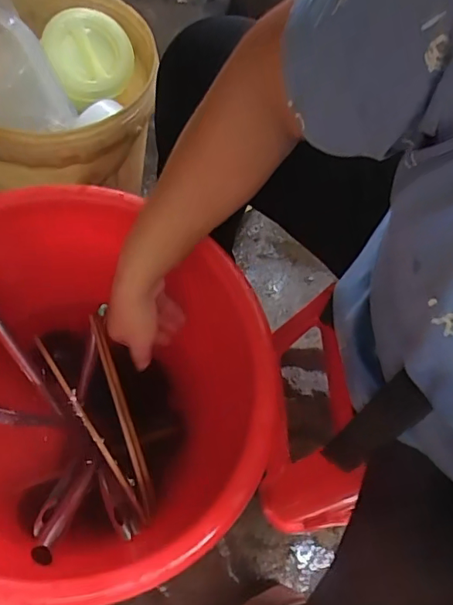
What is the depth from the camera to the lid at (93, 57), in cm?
70.2
